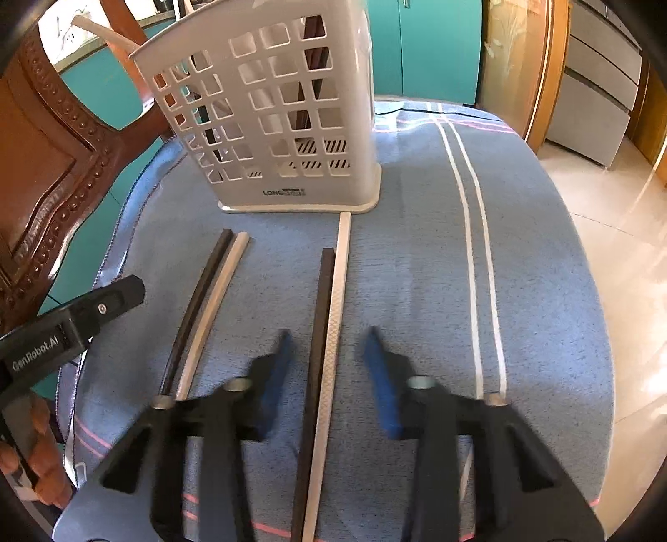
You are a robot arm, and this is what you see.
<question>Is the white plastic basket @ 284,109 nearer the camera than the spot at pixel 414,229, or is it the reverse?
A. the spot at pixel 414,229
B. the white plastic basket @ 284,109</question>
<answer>B</answer>
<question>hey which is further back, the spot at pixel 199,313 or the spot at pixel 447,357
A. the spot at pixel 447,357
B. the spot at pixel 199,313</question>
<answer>B</answer>
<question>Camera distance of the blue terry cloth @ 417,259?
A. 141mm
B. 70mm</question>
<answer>A</answer>
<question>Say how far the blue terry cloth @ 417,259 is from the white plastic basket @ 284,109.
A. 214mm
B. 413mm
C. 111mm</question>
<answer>C</answer>
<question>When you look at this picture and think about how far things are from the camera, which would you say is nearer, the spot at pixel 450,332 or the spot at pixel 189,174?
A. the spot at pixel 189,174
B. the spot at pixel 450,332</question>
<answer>B</answer>
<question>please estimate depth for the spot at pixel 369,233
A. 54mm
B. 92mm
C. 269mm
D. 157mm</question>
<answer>D</answer>
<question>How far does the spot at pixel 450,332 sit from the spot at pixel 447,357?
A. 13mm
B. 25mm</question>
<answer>A</answer>
